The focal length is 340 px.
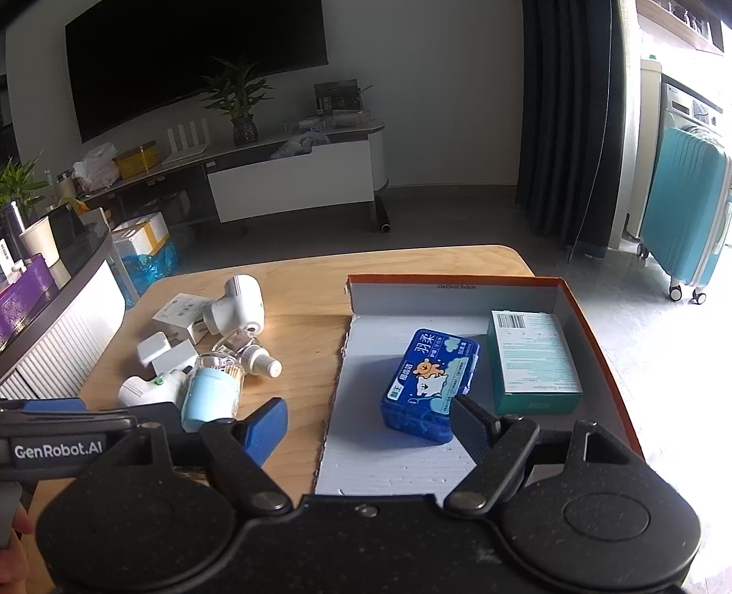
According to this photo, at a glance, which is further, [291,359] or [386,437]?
[291,359]

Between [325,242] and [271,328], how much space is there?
3.294 feet

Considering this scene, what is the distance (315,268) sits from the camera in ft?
1.453

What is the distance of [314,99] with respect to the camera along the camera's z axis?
1.229 m

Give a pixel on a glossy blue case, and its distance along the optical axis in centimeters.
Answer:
(430, 384), 24.0 centimeters

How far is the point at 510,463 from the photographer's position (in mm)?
68

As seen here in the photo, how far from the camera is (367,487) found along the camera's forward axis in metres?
0.216

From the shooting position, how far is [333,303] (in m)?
0.382

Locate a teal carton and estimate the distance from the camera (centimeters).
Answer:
(533, 361), 24.5 centimeters

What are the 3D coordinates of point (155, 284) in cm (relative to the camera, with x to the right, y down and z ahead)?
(-34.2, -6.2, 47.3)

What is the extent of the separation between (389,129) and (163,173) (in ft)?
3.210

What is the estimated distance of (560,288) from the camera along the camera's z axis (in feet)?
0.990

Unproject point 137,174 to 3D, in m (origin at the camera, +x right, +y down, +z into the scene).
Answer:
(-1.054, -0.678, 1.190)

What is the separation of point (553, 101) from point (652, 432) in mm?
1125

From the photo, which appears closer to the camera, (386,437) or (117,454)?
(117,454)

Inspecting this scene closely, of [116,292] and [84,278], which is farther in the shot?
[116,292]

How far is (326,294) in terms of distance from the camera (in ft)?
1.300

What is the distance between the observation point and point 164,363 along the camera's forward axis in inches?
11.59

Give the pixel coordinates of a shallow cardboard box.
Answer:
[573,327]

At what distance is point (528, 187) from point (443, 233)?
481 mm
